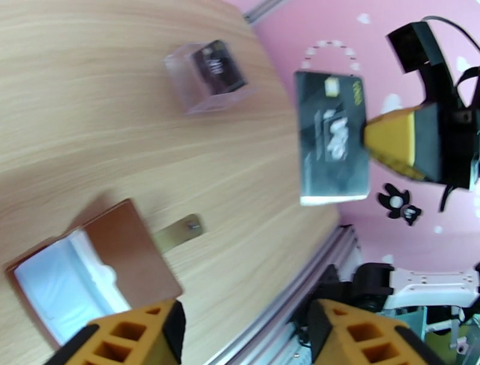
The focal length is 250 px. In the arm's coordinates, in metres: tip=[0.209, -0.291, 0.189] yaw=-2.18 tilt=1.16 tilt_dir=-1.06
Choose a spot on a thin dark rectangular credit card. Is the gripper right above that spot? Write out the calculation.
Thin dark rectangular credit card: pixel (333, 137)
Where the gripper would land: (117, 300)
Error right in the picture ≈ 0.052 m
Error up in the picture ≈ 0.101 m
Picture right, in the arm's axes = (cos(yaw), sin(yaw)) = (cos(-2.18), sin(-2.18)) = (-0.572, -0.820)
Picture up, in the arm's axes = (-sin(yaw), cos(yaw)) = (0.820, -0.572)
Move = error right · picture right + error up · picture up = 0.052 · (-0.572, -0.820) + 0.101 · (0.820, -0.572) = (0.053, -0.100) m
Target = tip + move = (0.209, -0.291) + (0.053, -0.100) = (0.262, -0.391) m
Length of the move = √(0.053² + (-0.100)²) = 0.113 m
Lined up (within 0.02 m)? 0.113 ≥ 0.02, so no
